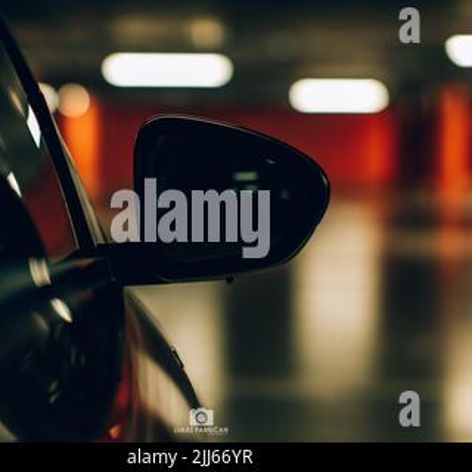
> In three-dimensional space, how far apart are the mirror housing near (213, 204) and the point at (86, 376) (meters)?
0.32 m.
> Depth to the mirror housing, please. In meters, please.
2.02 m.
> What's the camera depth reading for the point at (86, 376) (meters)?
1.77 m.
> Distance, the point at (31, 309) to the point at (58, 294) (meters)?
0.08 m.
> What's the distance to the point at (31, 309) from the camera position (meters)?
1.81 m.
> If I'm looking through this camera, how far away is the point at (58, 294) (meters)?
1.89 m.
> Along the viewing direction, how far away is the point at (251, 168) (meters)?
2.01 m.
